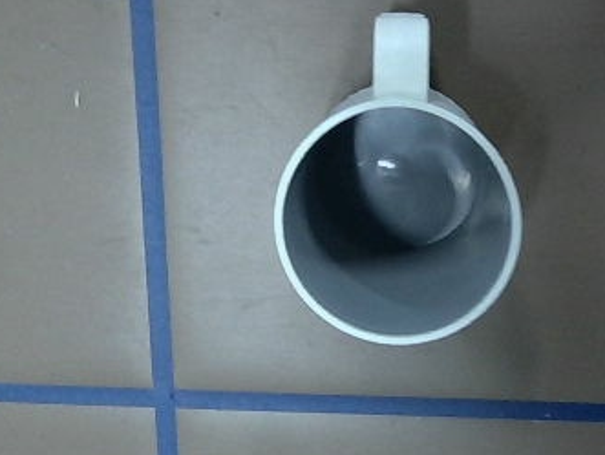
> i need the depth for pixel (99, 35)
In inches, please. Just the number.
15
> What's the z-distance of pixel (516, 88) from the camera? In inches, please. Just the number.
14
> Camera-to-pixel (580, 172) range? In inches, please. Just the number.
14
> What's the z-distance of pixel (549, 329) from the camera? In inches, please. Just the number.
15
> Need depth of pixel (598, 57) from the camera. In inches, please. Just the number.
14
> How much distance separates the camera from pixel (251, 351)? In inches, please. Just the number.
16
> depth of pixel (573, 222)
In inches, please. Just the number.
14
